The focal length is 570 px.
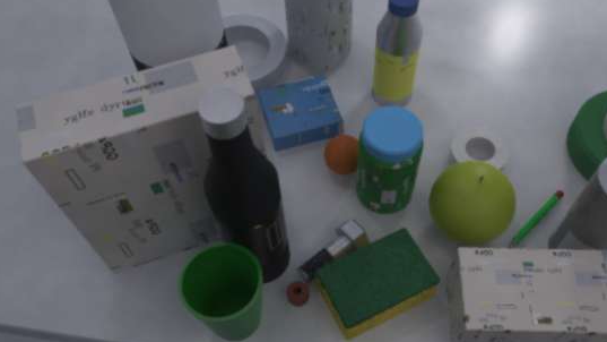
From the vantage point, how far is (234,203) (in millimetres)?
433

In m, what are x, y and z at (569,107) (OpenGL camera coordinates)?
(0.308, 0.074, -0.659)

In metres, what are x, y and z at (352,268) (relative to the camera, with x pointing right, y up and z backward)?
(0.044, -0.089, -0.516)

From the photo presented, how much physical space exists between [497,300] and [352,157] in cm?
20.6

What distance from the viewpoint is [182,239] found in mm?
559

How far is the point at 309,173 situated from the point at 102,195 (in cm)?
23.2

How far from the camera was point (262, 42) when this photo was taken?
0.731 m

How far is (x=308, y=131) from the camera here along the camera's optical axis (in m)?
0.629

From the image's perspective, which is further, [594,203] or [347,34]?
[347,34]

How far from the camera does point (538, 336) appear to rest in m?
0.461

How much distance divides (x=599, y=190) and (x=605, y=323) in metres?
0.108

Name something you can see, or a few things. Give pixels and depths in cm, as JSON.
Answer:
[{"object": "sponge", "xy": [376, 283], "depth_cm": 50.7}, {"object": "pen", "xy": [536, 219], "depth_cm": 57.1}, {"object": "ball", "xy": [341, 154], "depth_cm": 58.9}, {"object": "box", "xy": [301, 112], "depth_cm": 64.0}]

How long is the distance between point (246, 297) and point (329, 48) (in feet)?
1.004

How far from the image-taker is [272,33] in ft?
2.336

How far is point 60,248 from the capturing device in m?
0.587

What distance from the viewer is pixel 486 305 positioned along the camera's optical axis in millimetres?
464
